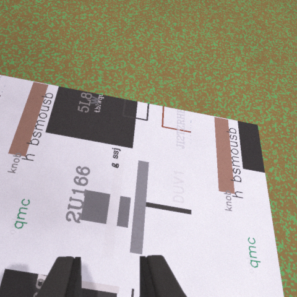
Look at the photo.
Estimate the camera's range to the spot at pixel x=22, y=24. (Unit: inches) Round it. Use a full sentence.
The z-distance from the camera to the spot at pixel x=22, y=24 is 9 in.
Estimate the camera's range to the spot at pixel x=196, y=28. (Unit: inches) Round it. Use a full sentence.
The z-distance from the camera to the spot at pixel x=196, y=28 is 10 in.
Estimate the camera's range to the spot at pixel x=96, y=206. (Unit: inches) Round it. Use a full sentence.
The z-distance from the camera to the spot at pixel x=96, y=206 is 6 in.
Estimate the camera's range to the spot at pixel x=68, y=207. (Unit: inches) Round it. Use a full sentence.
The z-distance from the camera to the spot at pixel x=68, y=207 is 6 in.
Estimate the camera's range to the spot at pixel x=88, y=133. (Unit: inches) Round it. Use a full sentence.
The z-distance from the camera to the spot at pixel x=88, y=133 is 7 in.
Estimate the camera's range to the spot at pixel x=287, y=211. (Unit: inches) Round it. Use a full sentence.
The z-distance from the camera to the spot at pixel x=287, y=211 is 7 in.
